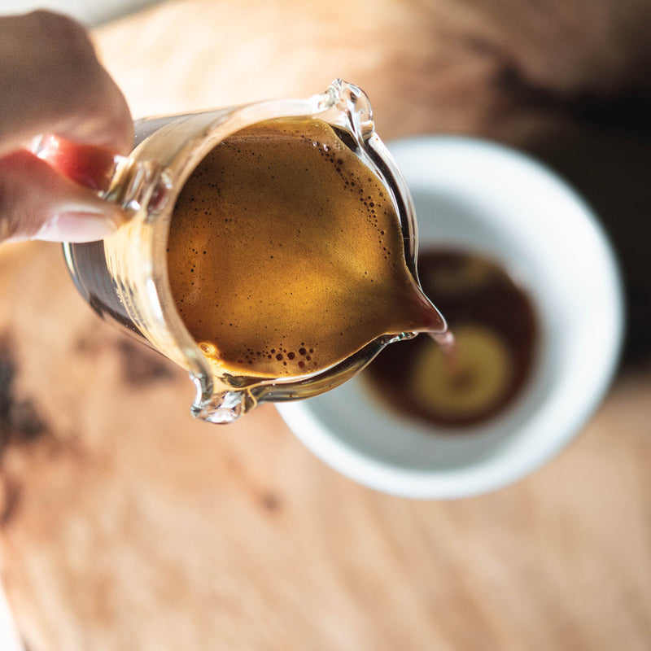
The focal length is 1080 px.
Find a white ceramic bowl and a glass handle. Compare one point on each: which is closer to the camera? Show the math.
White ceramic bowl: pixel (559, 294), depth ≈ 29.9 cm
Glass handle: pixel (107, 172), depth ≈ 21.8 cm
Compare the depths: 21.8 < 29.9
Answer: glass handle
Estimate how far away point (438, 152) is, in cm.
27.7
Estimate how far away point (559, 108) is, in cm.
31.2
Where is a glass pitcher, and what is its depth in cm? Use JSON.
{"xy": [145, 242], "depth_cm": 20.2}
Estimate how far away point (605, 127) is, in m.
0.31
